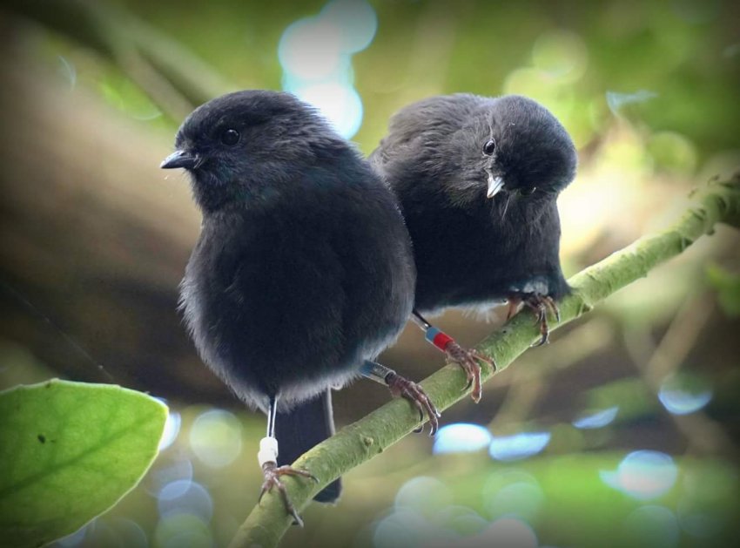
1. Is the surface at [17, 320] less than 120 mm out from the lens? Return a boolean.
false
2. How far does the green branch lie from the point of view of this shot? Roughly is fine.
approximately 307 mm
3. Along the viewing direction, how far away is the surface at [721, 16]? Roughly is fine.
approximately 329 mm
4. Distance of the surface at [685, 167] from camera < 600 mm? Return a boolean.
true
